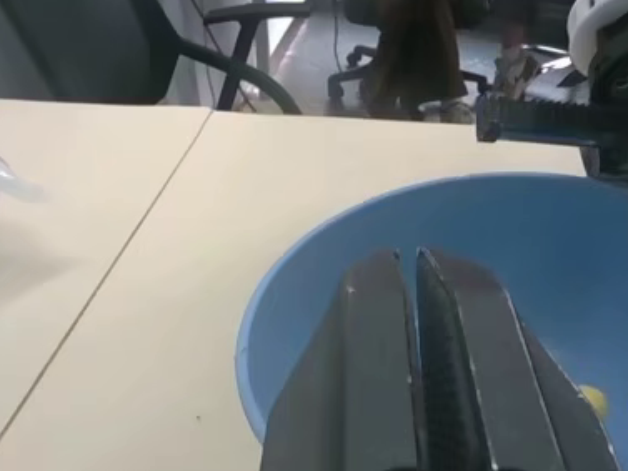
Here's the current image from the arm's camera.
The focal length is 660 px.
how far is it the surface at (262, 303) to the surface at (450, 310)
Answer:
14.3 cm.
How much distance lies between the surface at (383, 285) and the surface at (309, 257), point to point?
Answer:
16.4 cm.
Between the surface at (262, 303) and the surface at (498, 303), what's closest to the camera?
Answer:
The surface at (498, 303).
